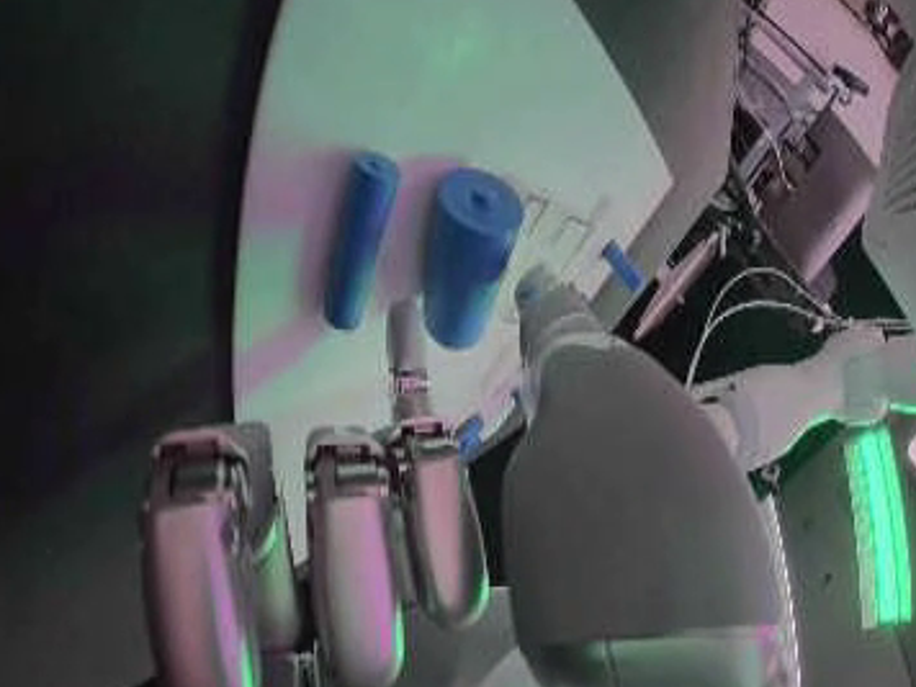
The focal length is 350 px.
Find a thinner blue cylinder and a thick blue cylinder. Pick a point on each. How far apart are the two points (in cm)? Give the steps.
Thinner blue cylinder: pixel (361, 238), depth ≈ 9.7 cm
Thick blue cylinder: pixel (469, 258), depth ≈ 12.2 cm
Difference in the image plane ≈ 3.2 cm
Depth difference = 12.2 − 9.7 = 2.5 cm
Distance = √(difference in the image plane² + depth difference²) = √(3.2² + 2.5²) = 4.1 cm
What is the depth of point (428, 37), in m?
0.080
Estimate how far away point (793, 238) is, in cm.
96.6
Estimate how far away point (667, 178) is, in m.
0.314
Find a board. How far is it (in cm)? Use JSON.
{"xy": [371, 57], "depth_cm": 7.4}
